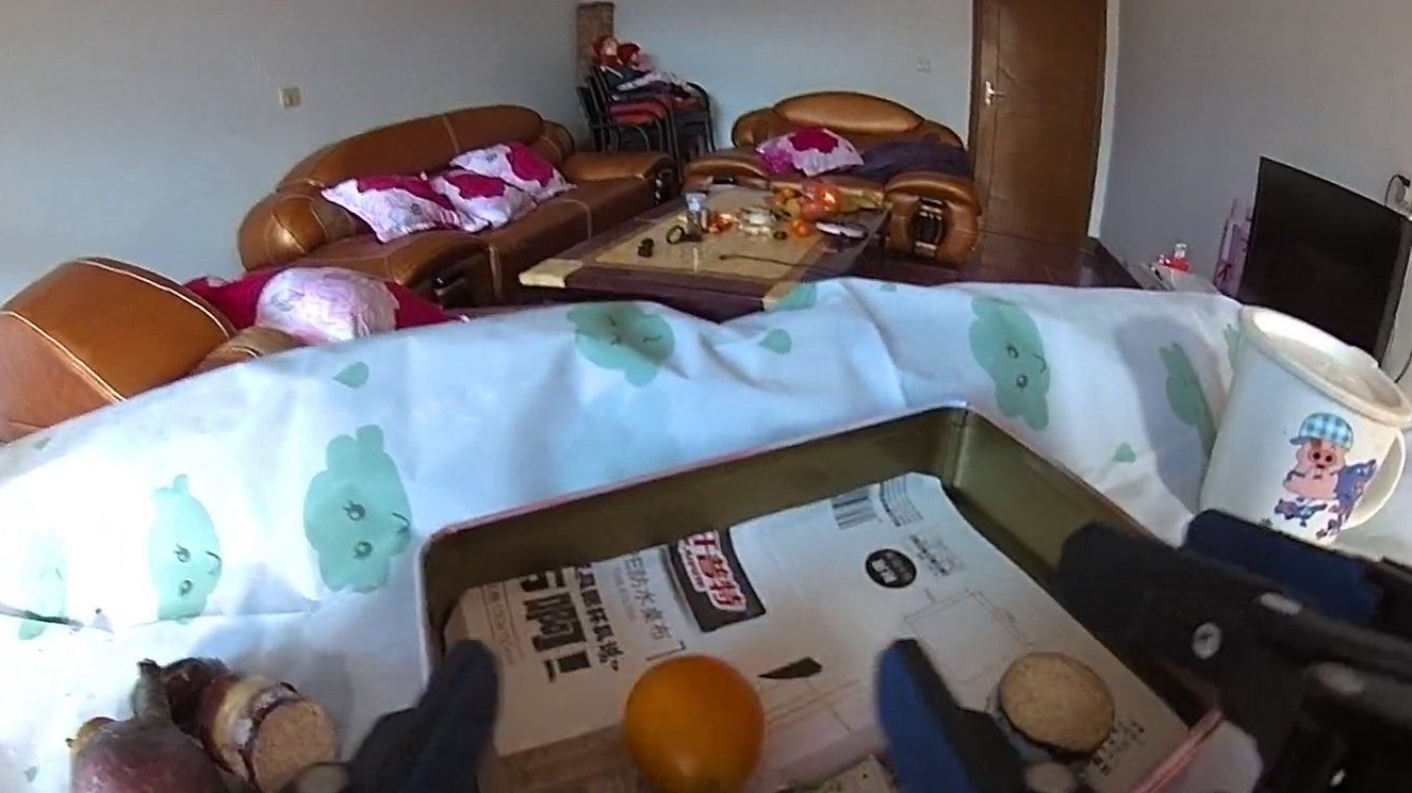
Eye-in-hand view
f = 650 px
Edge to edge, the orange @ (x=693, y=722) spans 3.5 centimetres.
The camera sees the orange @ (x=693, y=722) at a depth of 14.5 centimetres.
